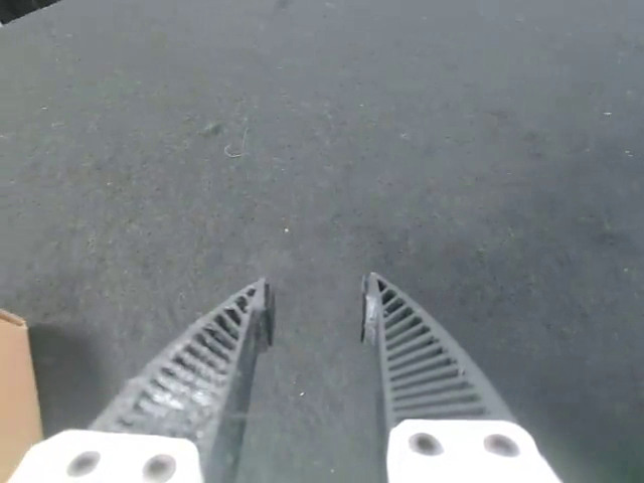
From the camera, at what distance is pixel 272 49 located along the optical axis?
11.46 inches

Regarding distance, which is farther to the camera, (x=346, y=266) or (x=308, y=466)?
(x=346, y=266)

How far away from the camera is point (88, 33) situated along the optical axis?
13.04 inches

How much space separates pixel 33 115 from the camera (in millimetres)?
300

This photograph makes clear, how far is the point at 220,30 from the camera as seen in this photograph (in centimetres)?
30.8

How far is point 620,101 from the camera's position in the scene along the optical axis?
22.9 centimetres

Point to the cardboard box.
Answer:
[12,382]

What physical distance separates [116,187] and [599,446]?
25.8cm

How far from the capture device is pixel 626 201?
0.205 metres

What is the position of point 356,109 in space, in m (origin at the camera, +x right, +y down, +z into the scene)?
(0.023, -0.072, 0.257)

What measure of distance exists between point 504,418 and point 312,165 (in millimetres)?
176

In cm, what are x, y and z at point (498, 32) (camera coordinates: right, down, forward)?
(10.5, -11.7, 26.4)

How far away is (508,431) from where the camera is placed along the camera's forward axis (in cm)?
8.2

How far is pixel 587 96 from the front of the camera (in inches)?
9.21

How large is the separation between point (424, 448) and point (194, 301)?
15.8cm

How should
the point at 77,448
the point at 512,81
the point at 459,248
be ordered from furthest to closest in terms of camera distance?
1. the point at 512,81
2. the point at 459,248
3. the point at 77,448

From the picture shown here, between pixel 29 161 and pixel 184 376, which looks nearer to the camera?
pixel 184 376

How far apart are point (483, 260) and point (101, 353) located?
0.181m
